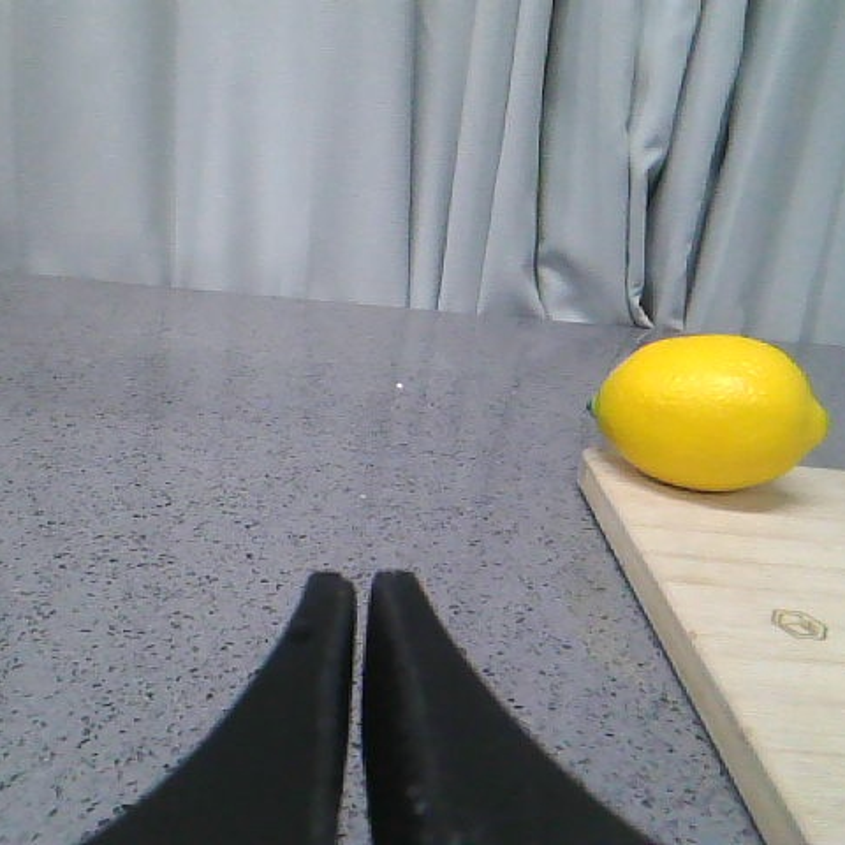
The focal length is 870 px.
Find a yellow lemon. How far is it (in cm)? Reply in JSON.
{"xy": [710, 411], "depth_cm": 33.9}
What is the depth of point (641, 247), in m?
0.69
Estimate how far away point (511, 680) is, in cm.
26.9
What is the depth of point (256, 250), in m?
0.71
